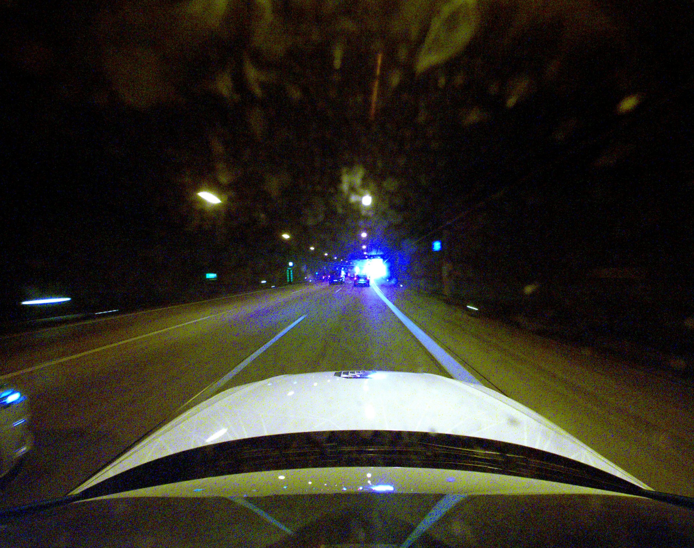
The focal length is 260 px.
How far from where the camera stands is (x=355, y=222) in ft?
60.4

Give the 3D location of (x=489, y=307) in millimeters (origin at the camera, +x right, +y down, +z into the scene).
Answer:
(5197, 1292, 9784)

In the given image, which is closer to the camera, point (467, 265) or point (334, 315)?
point (334, 315)

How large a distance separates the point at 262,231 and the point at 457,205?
1409cm

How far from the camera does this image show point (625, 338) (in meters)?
5.01

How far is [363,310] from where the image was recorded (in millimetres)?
10601

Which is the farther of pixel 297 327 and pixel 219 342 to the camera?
pixel 297 327

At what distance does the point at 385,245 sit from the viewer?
117ft

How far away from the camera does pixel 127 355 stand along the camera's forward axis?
5.12 metres

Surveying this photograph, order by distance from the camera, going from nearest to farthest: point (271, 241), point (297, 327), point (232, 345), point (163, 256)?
1. point (232, 345)
2. point (297, 327)
3. point (163, 256)
4. point (271, 241)

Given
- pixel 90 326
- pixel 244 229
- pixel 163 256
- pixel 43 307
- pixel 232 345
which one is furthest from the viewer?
pixel 244 229

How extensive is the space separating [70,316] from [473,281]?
53.5 ft

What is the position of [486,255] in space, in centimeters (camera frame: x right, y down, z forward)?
(545, -69, 1054)

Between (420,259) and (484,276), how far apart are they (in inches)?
446

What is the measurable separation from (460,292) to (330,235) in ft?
45.4

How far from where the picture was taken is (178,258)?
15.7m

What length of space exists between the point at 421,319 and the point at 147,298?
13.7m

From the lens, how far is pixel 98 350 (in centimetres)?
548

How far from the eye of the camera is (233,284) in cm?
2217

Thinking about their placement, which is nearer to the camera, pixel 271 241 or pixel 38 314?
pixel 38 314

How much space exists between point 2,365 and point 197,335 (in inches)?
121

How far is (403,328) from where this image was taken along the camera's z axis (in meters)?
7.02

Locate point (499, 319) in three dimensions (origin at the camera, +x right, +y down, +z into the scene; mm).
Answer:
(4500, 1400, 7899)
